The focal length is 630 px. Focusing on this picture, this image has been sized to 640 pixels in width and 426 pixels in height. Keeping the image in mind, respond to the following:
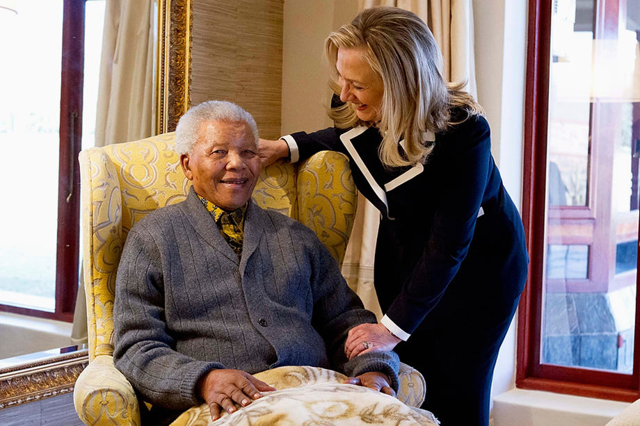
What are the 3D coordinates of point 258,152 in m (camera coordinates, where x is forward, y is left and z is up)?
(1.82, 0.18, 0.18)

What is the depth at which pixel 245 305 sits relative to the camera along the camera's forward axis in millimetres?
1589

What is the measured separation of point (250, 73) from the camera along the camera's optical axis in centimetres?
302

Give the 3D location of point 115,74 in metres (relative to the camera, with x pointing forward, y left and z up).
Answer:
(2.31, 0.75, 0.51)

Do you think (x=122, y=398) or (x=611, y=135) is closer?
(x=122, y=398)

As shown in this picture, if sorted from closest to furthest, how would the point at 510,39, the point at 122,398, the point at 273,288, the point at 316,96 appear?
the point at 122,398
the point at 273,288
the point at 510,39
the point at 316,96

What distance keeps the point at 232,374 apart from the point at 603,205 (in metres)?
1.98

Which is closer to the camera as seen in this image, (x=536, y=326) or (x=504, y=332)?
(x=504, y=332)

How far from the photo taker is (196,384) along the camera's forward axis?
1.36m

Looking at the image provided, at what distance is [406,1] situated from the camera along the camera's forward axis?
2.55 metres

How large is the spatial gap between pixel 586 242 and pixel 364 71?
166cm

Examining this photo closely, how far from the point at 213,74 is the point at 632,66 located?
5.84 feet

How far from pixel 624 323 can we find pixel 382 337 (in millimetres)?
1560

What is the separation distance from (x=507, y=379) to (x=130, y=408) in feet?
6.19

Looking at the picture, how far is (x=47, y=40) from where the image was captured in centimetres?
213

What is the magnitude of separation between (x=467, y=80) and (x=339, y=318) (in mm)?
746

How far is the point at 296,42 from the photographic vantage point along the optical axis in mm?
3143

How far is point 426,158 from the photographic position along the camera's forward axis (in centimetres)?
161

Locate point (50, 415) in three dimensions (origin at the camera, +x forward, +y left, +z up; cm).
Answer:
(217, 94, -70)

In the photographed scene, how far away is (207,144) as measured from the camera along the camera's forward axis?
1668 millimetres

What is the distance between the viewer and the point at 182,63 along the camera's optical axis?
8.55ft

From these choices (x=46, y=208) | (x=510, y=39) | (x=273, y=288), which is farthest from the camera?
(x=510, y=39)
